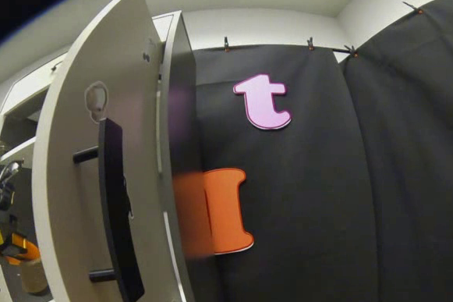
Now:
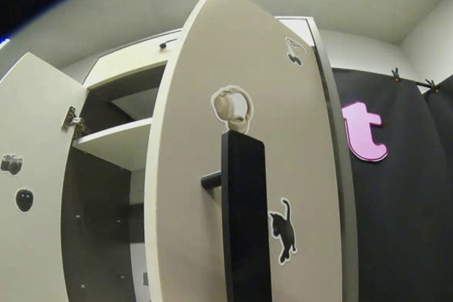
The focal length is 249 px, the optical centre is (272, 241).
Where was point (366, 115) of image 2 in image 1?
[269, 85]
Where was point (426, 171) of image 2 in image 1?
[333, 134]
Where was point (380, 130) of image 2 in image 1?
[283, 99]
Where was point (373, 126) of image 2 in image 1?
[275, 96]
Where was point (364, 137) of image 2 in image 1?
[264, 107]
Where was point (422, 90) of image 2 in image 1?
[340, 56]
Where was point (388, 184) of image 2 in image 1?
[290, 150]
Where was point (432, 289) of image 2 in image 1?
[347, 253]
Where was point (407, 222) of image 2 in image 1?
[310, 187]
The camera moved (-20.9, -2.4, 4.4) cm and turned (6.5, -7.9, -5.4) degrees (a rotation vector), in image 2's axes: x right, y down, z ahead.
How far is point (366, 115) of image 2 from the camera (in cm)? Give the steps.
Same point in image 1: (269, 85)
Lens distortion: too large to triangulate
Depth by eye ≈ 79.0 cm
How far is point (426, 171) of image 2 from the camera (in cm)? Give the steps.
Same point in image 1: (333, 134)
Lens distortion: too large to triangulate
Depth by eye ≈ 78.2 cm
